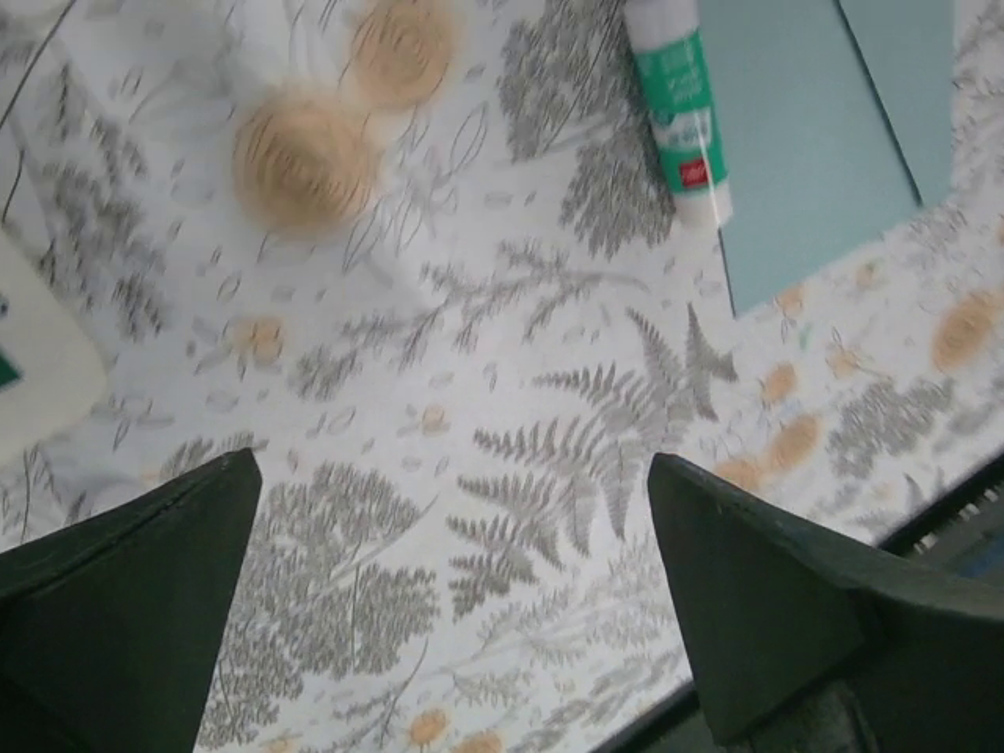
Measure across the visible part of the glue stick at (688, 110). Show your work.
Actual span ≈ 1.8 cm
Endpoints: (650, 118), (712, 106)
Apparent span = √((712 − 650)² + (118 − 106)²) = 63 px
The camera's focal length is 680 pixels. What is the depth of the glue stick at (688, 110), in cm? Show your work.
Depth = focal length × actual span ÷ apparent span = 680 × 1.8 ÷ 63 = 19.4 cm
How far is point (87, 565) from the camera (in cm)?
8.3
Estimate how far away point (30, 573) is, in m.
0.080
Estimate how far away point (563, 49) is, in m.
0.199
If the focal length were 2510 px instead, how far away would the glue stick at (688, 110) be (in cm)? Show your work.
Depth = focal length × actual span ÷ apparent span = 2510 × 1.8 ÷ 63 = 71.7 cm
